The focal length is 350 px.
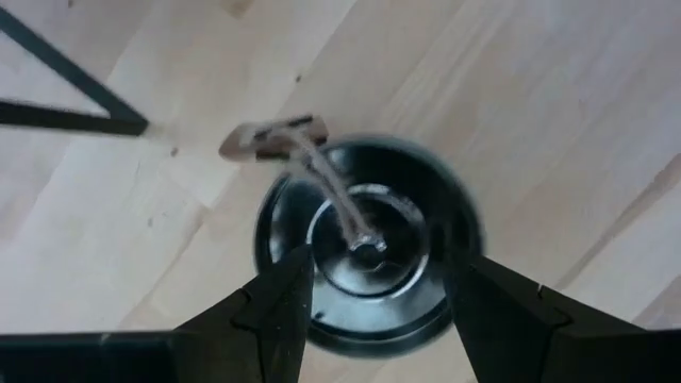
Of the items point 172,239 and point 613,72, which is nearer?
point 613,72

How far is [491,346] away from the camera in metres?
0.08

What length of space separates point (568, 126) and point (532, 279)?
89 millimetres

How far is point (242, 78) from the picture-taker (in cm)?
19.6

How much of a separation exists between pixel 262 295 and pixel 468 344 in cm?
5.5

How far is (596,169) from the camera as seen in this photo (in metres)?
0.19

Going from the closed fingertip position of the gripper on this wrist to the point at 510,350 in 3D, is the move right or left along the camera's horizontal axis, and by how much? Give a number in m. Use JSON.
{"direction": "right", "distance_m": 0.024}

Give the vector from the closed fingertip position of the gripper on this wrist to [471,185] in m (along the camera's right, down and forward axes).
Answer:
(0.063, -0.025, 0.085)

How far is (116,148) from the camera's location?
0.686 ft

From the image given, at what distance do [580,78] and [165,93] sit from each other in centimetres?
23.1

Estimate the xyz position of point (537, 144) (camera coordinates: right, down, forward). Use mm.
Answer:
(107, -29, 188)

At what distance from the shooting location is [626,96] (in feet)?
0.59

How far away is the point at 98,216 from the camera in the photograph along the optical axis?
21.8cm

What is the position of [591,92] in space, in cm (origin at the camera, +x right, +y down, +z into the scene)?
(13.2, -5.5, 18.2)

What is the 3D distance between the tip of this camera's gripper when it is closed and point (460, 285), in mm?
28

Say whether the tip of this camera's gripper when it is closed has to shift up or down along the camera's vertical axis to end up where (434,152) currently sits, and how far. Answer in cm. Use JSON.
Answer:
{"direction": "up", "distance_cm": 4.3}

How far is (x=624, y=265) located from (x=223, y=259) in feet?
0.78

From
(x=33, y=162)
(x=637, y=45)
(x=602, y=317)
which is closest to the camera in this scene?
(x=602, y=317)

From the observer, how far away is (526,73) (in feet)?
0.60

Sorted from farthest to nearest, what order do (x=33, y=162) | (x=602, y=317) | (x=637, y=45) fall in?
(x=33, y=162)
(x=637, y=45)
(x=602, y=317)

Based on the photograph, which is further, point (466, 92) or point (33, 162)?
point (33, 162)

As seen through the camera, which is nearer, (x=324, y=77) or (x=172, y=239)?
(x=324, y=77)

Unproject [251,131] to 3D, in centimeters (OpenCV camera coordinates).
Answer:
(-5.2, -3.7, 19.7)

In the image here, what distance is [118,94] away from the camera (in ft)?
0.67

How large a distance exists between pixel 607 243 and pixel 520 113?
9.0cm

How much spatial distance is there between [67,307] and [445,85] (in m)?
0.28

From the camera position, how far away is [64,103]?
8.14 inches
